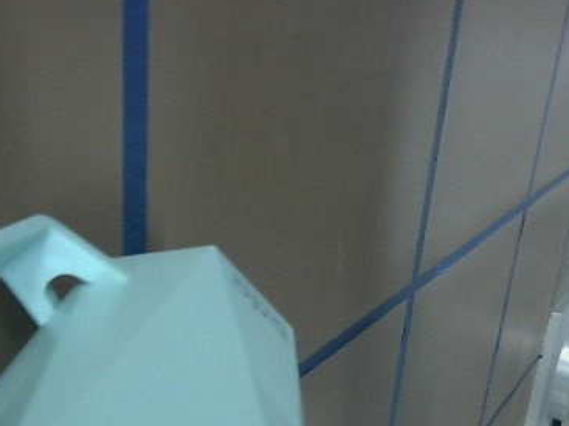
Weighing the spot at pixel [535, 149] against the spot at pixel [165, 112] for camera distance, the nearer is the spot at pixel [165, 112].
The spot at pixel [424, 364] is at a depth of 50.1 cm.
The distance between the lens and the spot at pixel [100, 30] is 18.7 cm.
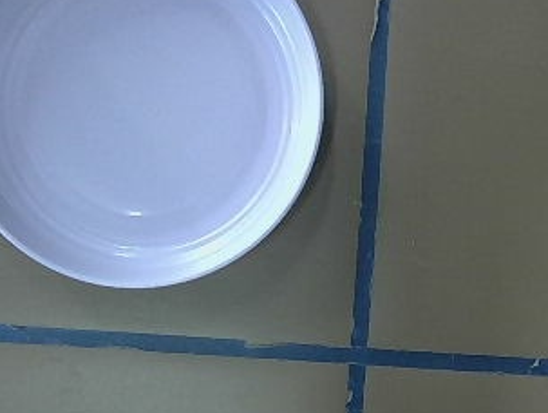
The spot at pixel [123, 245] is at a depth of 47.1 cm.
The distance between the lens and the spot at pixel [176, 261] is 46.3 cm.
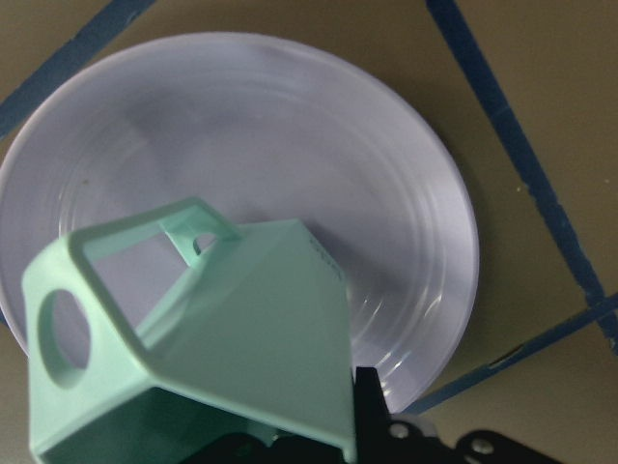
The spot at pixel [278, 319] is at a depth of 13.3 cm.
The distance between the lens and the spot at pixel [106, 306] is 10.6 cm.
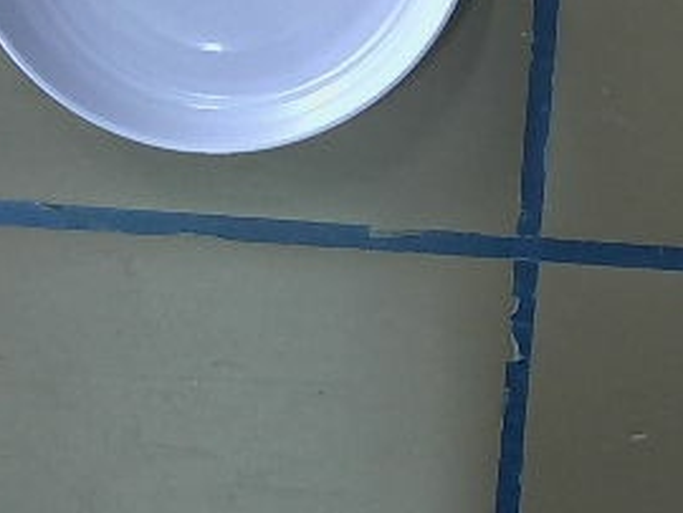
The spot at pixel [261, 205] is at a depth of 48.3 cm.
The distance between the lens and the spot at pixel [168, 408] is 49.7 cm.
